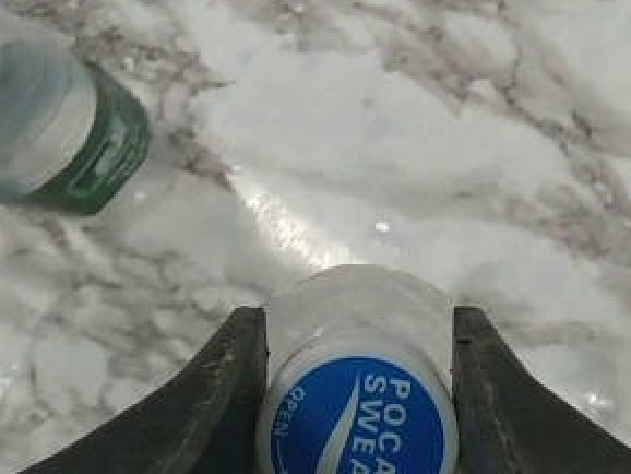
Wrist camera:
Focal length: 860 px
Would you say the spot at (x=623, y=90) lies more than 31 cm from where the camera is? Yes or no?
Yes
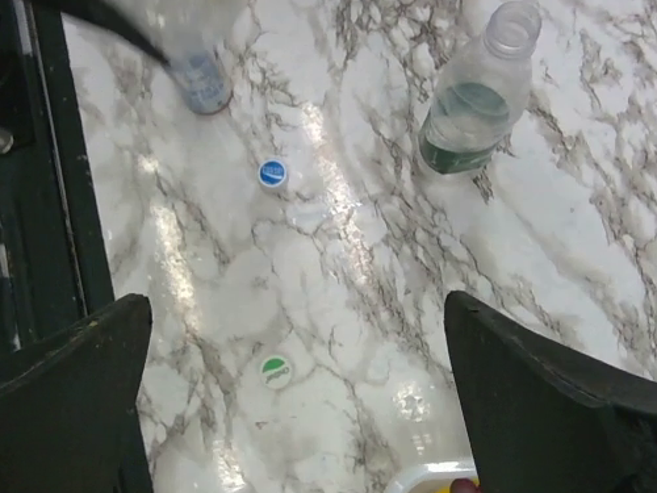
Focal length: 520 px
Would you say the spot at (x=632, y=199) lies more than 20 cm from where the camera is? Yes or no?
Yes
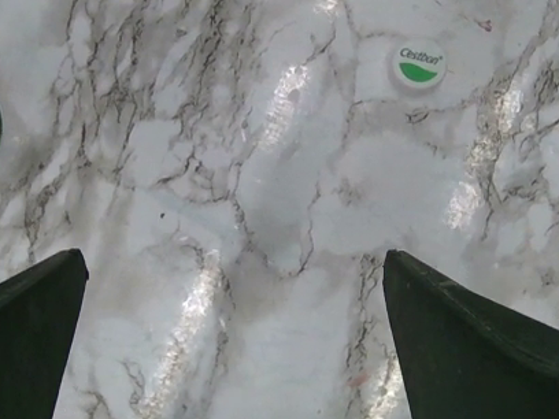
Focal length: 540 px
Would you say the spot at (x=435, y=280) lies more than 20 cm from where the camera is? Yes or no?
No
